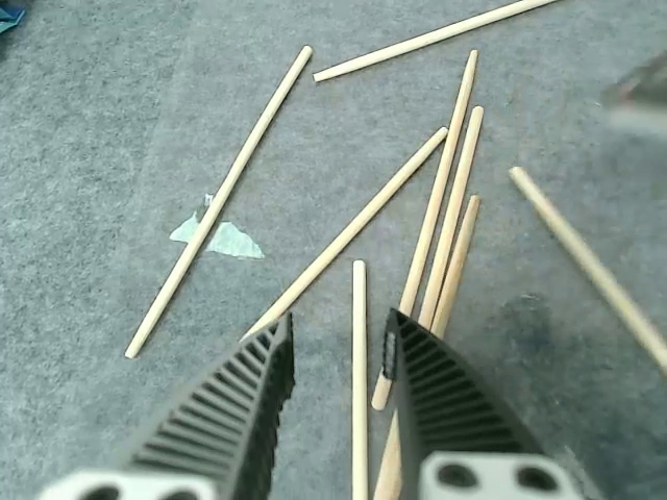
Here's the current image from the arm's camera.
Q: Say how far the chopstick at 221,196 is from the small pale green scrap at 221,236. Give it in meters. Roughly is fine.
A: 0.02 meters
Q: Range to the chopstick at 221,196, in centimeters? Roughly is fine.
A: 24 centimeters
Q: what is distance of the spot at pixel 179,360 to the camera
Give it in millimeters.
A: 212 millimeters
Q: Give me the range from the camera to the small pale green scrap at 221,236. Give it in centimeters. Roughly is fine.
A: 23 centimeters
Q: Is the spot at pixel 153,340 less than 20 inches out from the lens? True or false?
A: true
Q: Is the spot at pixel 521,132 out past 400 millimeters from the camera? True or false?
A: false
